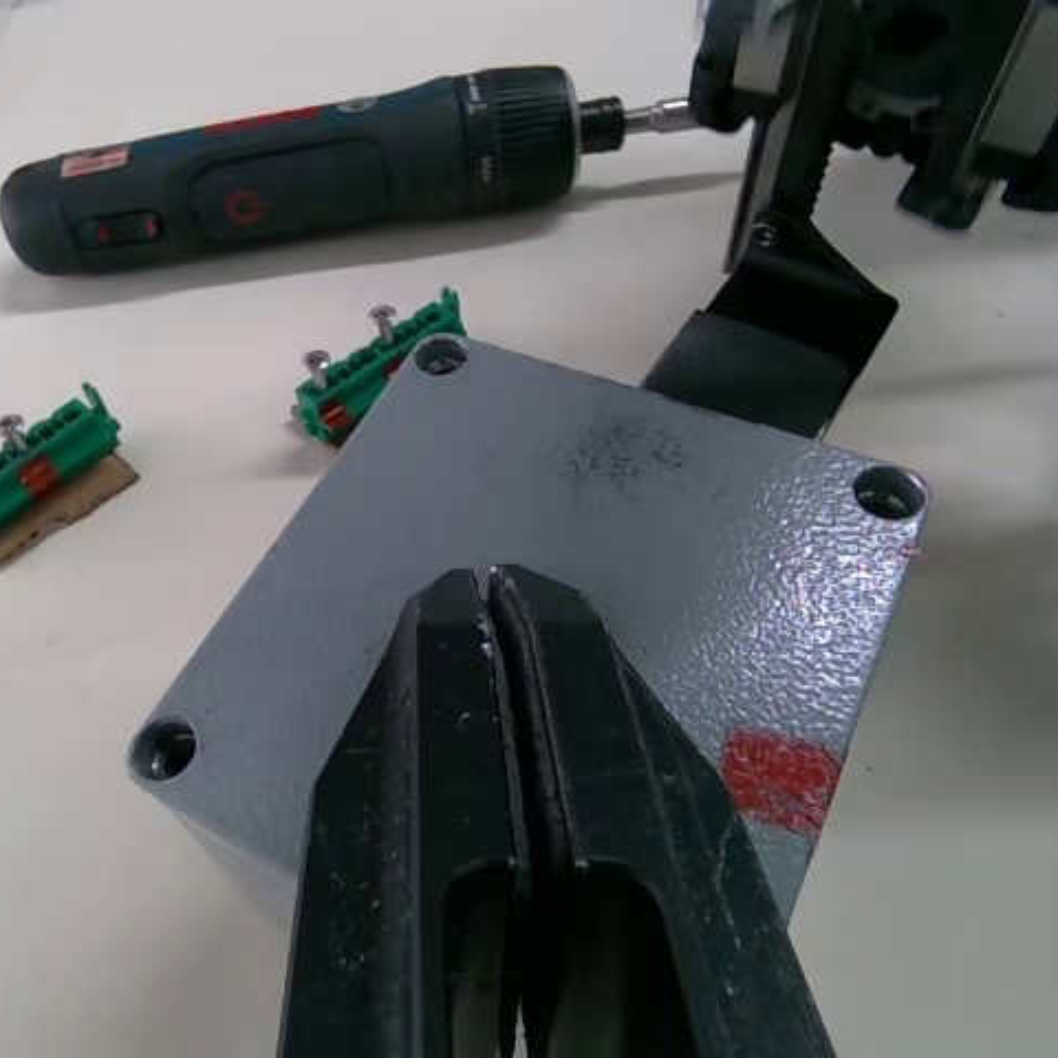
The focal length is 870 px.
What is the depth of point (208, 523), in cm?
20.4
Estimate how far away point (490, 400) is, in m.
0.129
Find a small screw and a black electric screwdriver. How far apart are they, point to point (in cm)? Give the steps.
Small screw: at (9, 428), depth ≈ 19.6 cm
Black electric screwdriver: at (490, 142), depth ≈ 24.3 cm
Offset in the image plane ≈ 14.3 cm
Depth offset = 24.3 - 19.6 = 4.7 cm
Distance = √(offset in the image plane² + depth offset²) = √(14.3² + 4.7²) = 15.1 cm
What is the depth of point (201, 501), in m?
0.208
